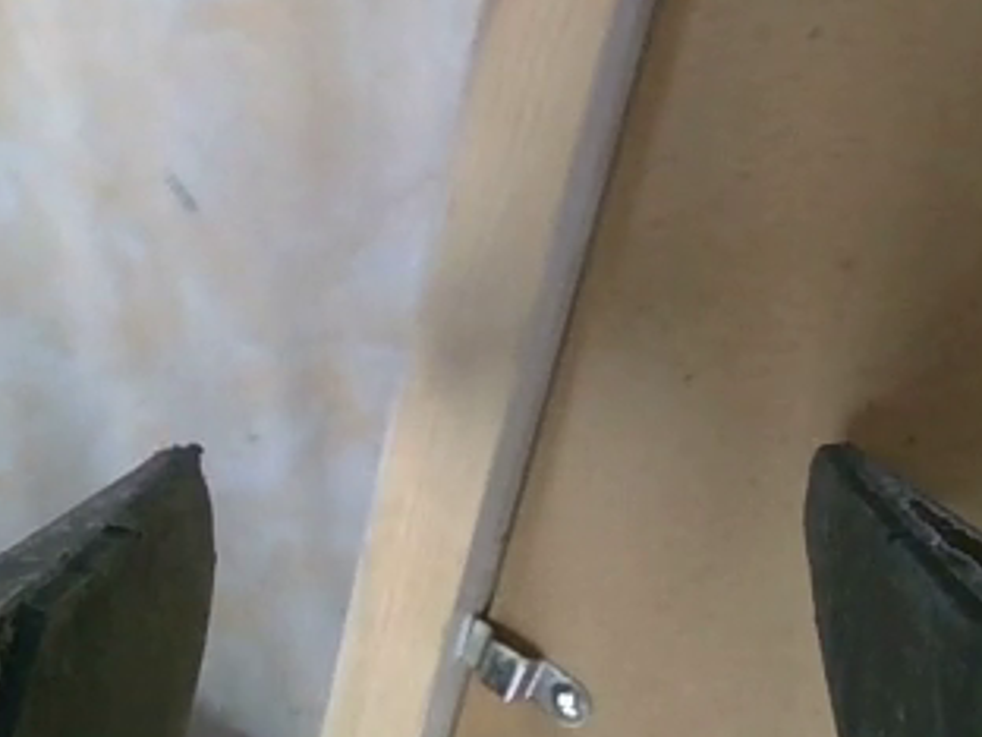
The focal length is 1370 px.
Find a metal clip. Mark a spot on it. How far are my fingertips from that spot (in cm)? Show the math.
Where the fingertips would meet: pixel (512, 472), depth ≈ 14.9 cm
Metal clip: pixel (514, 669), depth ≈ 18.4 cm
Forward = object depth - fingertip depth = 18.4 - 14.9 = 3.5 cm
Right of the fingertips ≈ -0.1 cm
Down from the fingertips ≈ 3.2 cm
Straight-line distance = sqrt(forward^2 + right^2 + down^2) = sqrt(3.5^2 + (-0.1)^2 + 3.2^2) = 4.7 cm
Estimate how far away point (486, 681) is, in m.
0.187
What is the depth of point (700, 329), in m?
0.156
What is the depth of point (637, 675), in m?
0.176
